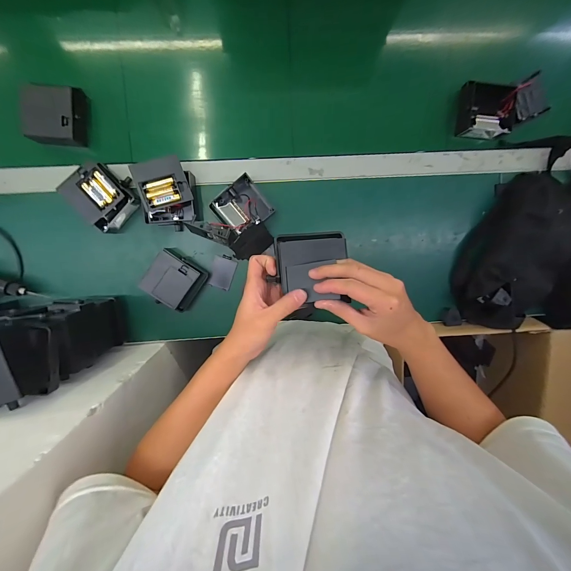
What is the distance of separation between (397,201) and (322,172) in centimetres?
16.2

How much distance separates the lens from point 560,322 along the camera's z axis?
23.15 inches

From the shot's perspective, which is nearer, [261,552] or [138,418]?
[261,552]

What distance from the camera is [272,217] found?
1.805ft

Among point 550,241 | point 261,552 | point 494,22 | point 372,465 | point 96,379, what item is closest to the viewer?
point 261,552

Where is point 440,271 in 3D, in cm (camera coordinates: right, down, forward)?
(32.1, -2.9, 59.0)

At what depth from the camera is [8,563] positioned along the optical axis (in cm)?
22.1

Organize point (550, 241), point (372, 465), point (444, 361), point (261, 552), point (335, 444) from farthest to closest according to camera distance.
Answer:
point (550, 241) → point (444, 361) → point (335, 444) → point (372, 465) → point (261, 552)

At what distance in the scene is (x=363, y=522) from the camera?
19.5 cm

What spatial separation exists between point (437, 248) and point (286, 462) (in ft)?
1.691

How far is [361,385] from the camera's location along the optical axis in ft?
1.106

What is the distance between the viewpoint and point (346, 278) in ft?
0.994

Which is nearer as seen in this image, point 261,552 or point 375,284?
point 261,552

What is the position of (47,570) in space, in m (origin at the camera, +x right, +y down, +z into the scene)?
(-0.169, 0.202, 0.201)

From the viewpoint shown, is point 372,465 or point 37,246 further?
point 37,246

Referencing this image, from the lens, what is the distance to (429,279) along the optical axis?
1.938ft

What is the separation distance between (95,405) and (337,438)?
30.1 cm

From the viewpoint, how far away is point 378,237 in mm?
571

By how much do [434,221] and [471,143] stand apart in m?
0.174

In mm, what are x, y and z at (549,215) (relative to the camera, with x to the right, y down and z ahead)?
(464, -123, 500)

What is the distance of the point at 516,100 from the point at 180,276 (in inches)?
27.65

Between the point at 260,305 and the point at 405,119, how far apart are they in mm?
564

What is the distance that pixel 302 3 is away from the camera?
0.631m
